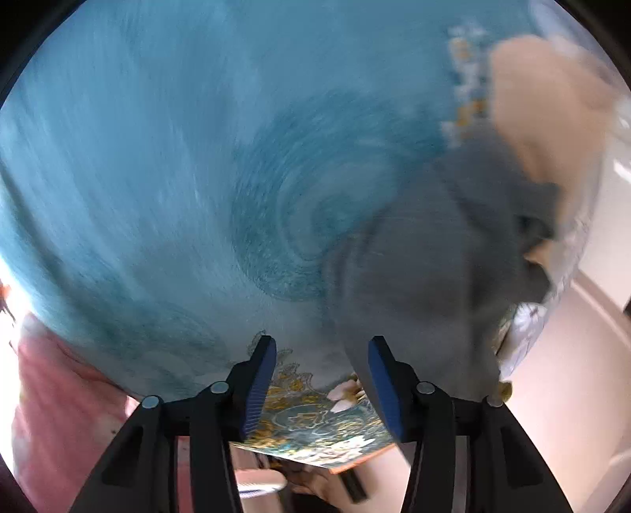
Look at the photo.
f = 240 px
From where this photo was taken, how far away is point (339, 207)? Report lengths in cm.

16.8 centimetres.

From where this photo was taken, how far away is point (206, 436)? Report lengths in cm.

5.2 centimetres.

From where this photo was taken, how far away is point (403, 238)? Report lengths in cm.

17.4 centimetres.

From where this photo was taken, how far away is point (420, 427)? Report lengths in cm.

6.1 centimetres.

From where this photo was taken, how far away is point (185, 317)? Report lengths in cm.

17.0 centimetres.

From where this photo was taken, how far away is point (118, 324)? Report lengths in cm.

14.6 centimetres.

